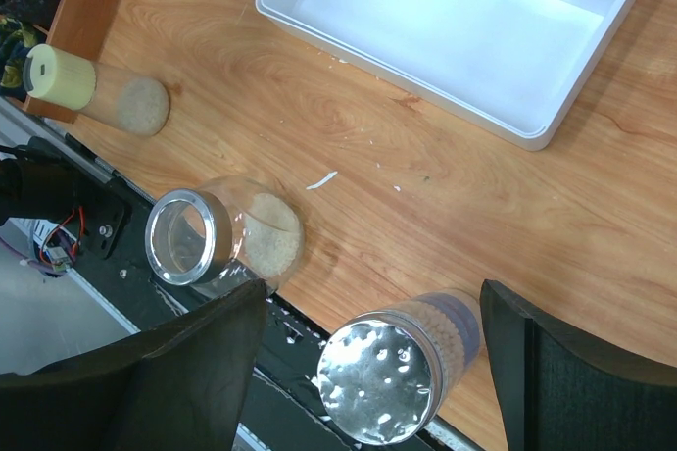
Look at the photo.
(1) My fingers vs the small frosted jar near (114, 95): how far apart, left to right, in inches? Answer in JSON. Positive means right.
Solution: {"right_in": -10.1}
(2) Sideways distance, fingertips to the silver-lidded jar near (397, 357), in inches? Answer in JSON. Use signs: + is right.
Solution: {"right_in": 0.4}
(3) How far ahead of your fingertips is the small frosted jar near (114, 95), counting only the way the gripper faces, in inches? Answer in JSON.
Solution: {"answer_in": 10.8}
